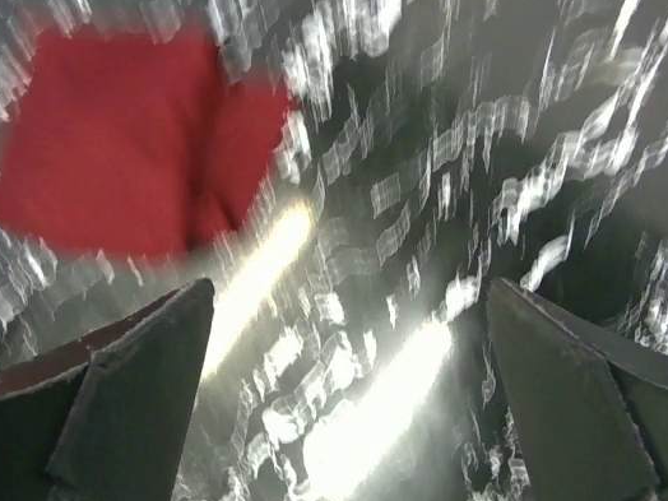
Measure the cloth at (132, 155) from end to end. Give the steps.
Physical size ≈ 21.7 cm
Opposite edges: (95, 251), (183, 29)
Apparent size = √((183 − 95)² + (251 − 29)²) = 239 px
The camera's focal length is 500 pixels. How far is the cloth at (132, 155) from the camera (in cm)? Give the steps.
Depth = focal length × physical size / apparent size = 500 × 21.7 / 239 = 45.4 cm
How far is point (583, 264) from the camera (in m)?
0.366
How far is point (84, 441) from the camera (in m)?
0.079
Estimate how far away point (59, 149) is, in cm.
46.6
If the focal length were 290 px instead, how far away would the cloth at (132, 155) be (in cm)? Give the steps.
Depth = focal length × physical size / apparent size = 290 × 21.7 / 239 = 26.3 cm
